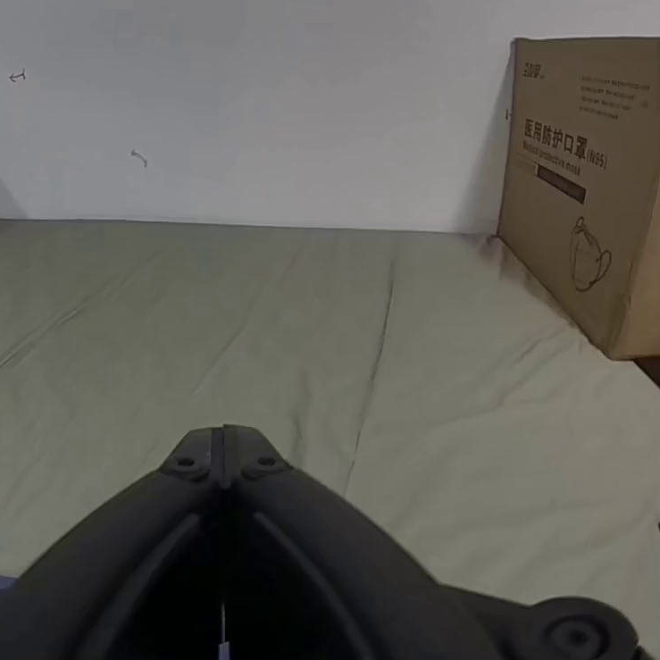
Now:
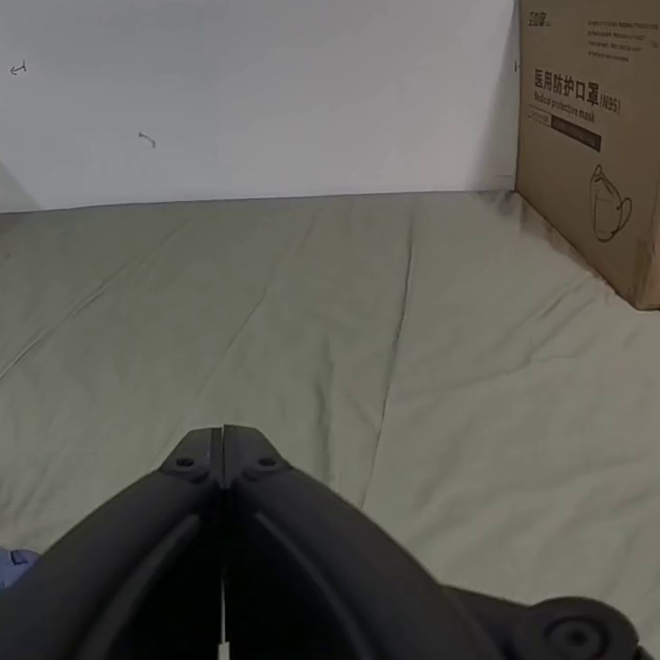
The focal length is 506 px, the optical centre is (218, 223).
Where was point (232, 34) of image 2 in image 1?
[232, 62]
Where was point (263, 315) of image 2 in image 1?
[244, 342]
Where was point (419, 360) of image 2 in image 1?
[394, 396]
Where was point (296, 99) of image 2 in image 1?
[289, 131]
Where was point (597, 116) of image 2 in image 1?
[583, 169]
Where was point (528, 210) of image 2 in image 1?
[509, 256]
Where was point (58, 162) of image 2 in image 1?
[49, 172]
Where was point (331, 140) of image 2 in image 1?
[321, 174]
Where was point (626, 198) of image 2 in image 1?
[606, 251]
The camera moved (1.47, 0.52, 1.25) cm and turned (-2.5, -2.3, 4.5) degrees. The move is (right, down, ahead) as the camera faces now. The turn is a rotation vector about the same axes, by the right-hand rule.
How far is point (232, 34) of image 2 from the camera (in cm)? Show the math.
Same point in image 1: (232, 62)
Lens distortion: too large to triangulate
Estimated depth ~ 112.5 cm
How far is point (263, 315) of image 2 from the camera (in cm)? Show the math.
Same point in image 1: (244, 342)
Lens distortion: small
Without the rotation = (244, 342) rotated by (2.5, 2.3, -4.5) degrees = (272, 316)
Parallax in x = 272 - 263 = 9 px, too small to triangulate
Estimated depth ~ 72.4 cm
